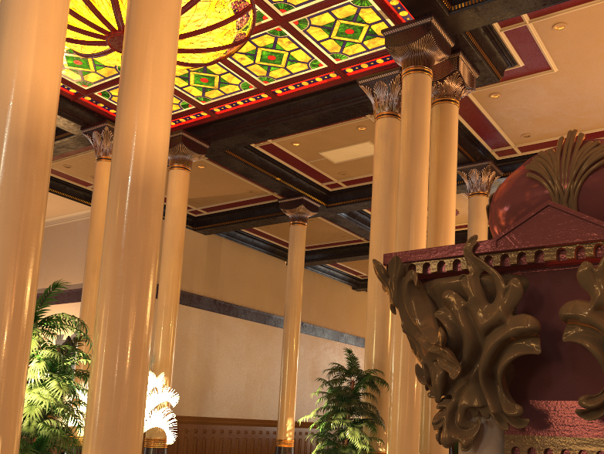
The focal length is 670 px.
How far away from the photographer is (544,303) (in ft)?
2.64

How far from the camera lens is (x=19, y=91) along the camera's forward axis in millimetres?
3760

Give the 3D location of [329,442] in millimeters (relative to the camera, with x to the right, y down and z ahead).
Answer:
(360, 2509, 7571)

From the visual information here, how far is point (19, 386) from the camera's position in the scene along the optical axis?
344 centimetres

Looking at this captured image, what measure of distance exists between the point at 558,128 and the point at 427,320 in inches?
444

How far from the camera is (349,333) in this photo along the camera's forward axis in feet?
73.8

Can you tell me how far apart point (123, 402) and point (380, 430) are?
15.9 ft

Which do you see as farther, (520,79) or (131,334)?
(520,79)

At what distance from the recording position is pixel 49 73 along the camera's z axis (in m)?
3.89

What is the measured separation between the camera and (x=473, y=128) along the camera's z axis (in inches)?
450

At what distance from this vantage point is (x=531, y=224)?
79 cm

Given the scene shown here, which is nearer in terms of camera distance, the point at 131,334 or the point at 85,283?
the point at 131,334

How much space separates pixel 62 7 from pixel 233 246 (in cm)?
1425

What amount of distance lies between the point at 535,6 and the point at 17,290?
6.49 metres

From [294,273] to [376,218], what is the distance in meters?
5.19

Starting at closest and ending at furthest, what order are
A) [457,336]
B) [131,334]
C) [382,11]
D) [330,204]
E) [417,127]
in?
[457,336] < [131,334] < [417,127] < [382,11] < [330,204]

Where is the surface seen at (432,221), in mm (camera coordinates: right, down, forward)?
(1629, -67, 8405)

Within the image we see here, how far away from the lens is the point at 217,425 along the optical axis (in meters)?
16.7

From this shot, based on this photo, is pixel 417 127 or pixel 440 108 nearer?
pixel 417 127

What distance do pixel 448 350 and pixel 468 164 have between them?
456 inches

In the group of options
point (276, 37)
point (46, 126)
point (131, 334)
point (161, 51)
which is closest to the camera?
point (46, 126)

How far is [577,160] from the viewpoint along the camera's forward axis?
876mm

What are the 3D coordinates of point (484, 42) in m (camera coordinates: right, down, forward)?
(2.29, -2.29, 8.84)
